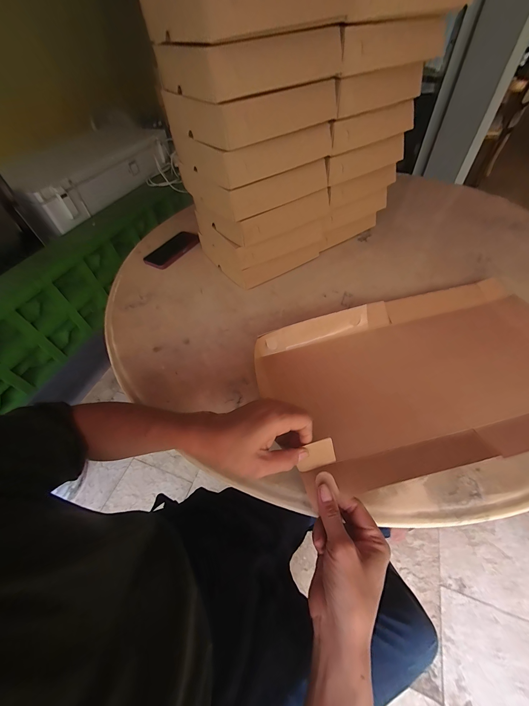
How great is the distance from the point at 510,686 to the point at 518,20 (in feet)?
7.474

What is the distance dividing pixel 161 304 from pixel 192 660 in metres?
0.574

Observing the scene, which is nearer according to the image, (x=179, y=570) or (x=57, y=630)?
(x=57, y=630)

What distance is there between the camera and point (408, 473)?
314 millimetres

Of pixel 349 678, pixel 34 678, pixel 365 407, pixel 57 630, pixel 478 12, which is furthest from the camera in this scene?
pixel 478 12

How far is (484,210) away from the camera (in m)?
0.716

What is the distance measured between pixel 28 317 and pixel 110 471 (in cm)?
84.7

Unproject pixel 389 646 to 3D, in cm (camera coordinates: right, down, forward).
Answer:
(20.6, 48.2, 42.2)

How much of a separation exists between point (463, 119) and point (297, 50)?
1497mm

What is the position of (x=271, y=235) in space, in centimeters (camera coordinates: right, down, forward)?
(1.6, -24.7, 54.1)

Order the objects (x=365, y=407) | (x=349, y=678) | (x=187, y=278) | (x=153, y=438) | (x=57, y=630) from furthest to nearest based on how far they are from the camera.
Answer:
1. (x=187, y=278)
2. (x=365, y=407)
3. (x=153, y=438)
4. (x=349, y=678)
5. (x=57, y=630)

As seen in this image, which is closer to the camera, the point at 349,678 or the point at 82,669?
the point at 82,669

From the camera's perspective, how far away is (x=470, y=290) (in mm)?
546

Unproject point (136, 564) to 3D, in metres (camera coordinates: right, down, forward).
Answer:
(-0.149, 0.246, 0.299)

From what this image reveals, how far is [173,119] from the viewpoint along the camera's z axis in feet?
1.558

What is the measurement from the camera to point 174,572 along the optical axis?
328 millimetres

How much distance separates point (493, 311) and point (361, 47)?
528 mm

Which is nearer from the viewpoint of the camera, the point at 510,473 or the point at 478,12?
the point at 510,473

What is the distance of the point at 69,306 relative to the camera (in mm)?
1375

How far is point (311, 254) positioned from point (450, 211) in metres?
0.418

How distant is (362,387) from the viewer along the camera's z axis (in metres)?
0.464

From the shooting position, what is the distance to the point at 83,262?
4.564 feet

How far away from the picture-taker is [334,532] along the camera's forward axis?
0.266 m
